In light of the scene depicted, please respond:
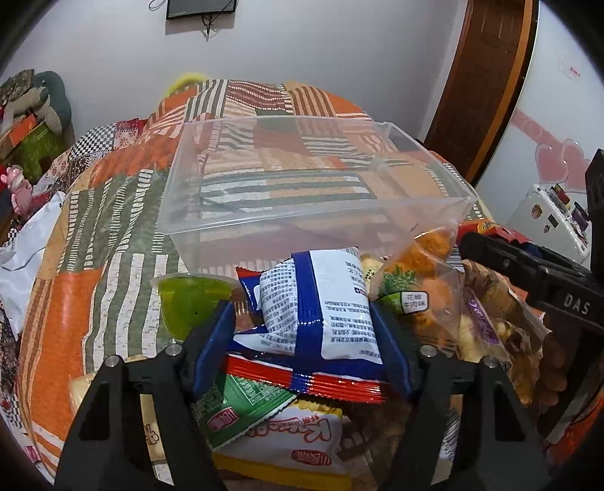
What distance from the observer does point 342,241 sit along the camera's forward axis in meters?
0.167

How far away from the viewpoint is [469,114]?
1383 millimetres

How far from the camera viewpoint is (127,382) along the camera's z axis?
0.052 metres

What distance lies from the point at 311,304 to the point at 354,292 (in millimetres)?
22

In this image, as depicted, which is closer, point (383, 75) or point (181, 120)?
point (181, 120)

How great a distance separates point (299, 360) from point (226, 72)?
1590 mm

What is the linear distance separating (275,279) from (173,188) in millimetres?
92

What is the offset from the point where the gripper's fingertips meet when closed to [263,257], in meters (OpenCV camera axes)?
(-0.026, -0.026, 0.025)

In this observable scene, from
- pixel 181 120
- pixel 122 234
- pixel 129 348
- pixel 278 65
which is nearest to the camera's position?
pixel 129 348

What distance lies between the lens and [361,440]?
97mm

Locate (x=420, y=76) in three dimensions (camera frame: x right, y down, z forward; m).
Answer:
(1.056, -1.501, 1.481)

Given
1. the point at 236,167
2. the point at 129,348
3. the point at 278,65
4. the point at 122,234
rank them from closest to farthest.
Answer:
the point at 129,348
the point at 122,234
the point at 236,167
the point at 278,65

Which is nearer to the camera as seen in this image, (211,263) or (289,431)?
(289,431)

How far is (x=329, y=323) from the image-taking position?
0.088 m

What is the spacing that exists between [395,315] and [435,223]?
0.417ft

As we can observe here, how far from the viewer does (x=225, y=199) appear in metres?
0.234

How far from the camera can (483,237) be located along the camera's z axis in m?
0.112

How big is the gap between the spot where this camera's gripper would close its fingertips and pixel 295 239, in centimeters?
4.2

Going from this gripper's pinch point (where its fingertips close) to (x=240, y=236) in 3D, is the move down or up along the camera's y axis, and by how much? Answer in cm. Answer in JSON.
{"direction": "up", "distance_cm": 3.9}

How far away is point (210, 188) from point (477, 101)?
2.191 metres

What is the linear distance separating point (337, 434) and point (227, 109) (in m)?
0.596

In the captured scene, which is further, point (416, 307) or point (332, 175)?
point (332, 175)

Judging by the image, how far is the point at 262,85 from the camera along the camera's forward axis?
62.6 centimetres

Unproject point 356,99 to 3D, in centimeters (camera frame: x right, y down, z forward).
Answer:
(42.9, -115.8, 157.4)

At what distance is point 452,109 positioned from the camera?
5.032 ft

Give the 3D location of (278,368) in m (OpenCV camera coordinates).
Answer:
(-0.011, 0.054, 0.091)

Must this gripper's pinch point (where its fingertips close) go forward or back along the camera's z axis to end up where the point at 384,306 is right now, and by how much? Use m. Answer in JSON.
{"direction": "back", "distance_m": 0.029}
